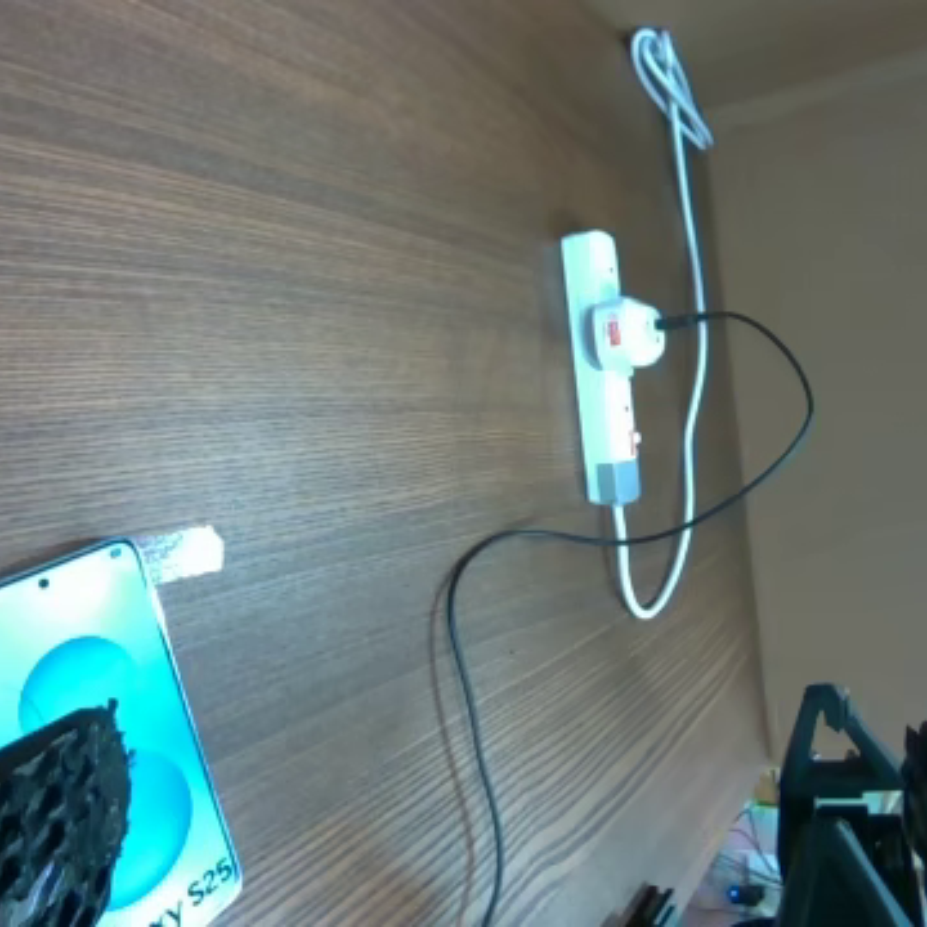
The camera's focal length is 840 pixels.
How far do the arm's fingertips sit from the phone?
227 mm.
